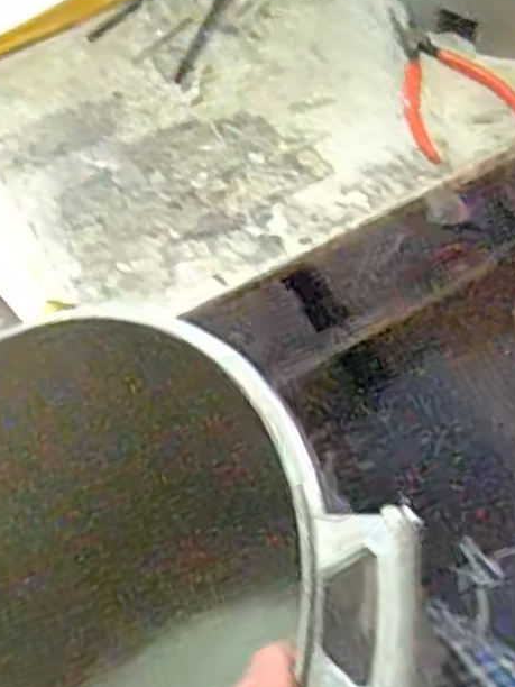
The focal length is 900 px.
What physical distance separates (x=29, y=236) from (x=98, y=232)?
5.1 centimetres

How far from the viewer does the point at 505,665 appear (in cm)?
55.6

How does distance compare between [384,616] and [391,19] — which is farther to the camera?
[391,19]

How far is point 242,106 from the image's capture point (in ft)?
2.323

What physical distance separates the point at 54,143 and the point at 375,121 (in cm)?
26.2

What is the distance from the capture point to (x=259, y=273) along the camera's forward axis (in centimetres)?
65.2

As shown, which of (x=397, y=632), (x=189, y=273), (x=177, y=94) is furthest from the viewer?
(x=177, y=94)

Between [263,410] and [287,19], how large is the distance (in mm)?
512

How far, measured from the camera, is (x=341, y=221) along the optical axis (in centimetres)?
66.3

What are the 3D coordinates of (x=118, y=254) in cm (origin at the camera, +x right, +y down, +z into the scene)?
(-10.3, -6.7, 65.6)

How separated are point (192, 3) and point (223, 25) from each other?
4.1 centimetres

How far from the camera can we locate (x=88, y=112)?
73.3 centimetres

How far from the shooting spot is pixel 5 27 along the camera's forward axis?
2.445ft

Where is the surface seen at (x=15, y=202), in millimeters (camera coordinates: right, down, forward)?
(-186, -109, 675)

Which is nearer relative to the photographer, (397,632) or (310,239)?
(397,632)

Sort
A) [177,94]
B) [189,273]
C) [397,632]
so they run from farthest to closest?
1. [177,94]
2. [189,273]
3. [397,632]

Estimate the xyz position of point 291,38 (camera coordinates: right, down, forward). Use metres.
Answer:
(0.029, -0.260, 0.737)

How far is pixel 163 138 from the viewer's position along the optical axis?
701mm

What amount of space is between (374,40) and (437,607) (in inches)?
17.25

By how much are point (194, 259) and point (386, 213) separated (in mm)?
147

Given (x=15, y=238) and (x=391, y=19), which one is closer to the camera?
(x=15, y=238)

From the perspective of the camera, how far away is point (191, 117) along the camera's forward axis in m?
0.707

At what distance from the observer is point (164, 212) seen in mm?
672
